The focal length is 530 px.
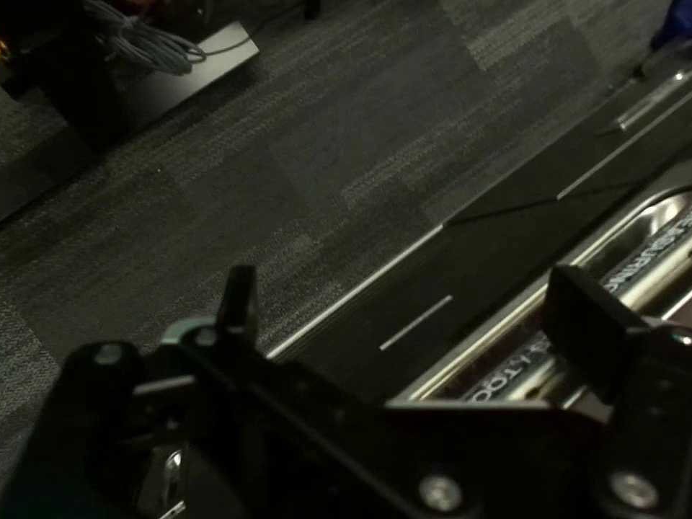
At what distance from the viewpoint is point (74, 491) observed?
7.0 cm

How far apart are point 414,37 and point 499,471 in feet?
3.82

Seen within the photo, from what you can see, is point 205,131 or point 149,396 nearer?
point 149,396

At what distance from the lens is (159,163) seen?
0.97m

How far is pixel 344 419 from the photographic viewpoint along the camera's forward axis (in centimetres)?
8.2

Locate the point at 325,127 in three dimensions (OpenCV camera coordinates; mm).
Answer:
(-42, -264, 1060)

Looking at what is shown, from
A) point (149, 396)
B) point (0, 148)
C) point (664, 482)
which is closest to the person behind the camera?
point (664, 482)

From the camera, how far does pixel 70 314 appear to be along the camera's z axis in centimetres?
91.4

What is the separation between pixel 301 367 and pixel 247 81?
1019 millimetres

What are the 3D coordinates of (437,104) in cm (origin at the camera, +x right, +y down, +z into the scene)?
(18.9, -32.4, 112.8)

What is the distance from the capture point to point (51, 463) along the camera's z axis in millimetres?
75

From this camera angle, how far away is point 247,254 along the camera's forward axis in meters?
1.01

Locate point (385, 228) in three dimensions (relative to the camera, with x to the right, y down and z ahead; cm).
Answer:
(7.8, -6.2, 108.3)

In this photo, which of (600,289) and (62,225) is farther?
(62,225)

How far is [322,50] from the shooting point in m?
1.07

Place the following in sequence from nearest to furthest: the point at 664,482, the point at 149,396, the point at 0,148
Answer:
the point at 664,482 < the point at 149,396 < the point at 0,148

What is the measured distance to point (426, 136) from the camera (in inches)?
43.95

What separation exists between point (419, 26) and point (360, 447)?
1189 millimetres

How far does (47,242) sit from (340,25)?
0.71 meters

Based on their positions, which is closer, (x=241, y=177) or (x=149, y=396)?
(x=149, y=396)

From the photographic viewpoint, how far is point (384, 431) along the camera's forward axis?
0.254ft

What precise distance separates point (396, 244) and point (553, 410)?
3.258ft
